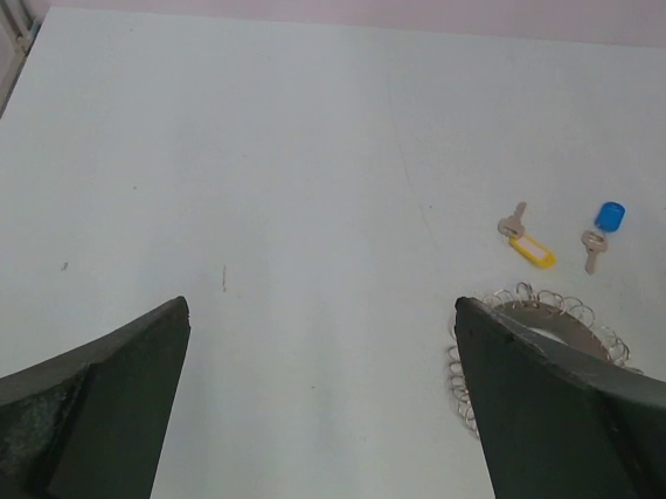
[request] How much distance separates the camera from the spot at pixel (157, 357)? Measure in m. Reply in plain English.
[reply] 0.120 m.
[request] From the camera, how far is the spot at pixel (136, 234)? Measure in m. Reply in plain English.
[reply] Approximately 0.422 m.
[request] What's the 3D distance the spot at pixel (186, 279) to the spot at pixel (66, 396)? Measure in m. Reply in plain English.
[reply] Somewhere around 0.337 m.
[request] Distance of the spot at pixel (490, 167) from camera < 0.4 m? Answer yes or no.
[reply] no
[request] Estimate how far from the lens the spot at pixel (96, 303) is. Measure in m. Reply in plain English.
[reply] It's 0.384 m away.
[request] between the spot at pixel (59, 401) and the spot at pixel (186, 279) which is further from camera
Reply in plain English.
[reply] The spot at pixel (186, 279) is further.
